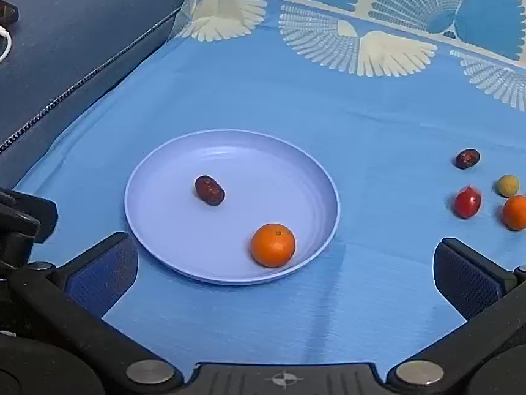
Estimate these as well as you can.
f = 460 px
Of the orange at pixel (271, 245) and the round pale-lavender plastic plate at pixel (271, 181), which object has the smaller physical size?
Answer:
orange
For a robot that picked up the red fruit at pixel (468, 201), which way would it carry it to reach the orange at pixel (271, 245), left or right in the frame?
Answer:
left
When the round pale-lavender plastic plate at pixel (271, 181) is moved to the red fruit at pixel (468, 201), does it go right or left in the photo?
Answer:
right
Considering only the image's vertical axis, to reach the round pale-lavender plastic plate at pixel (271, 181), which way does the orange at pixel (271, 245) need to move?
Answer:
up
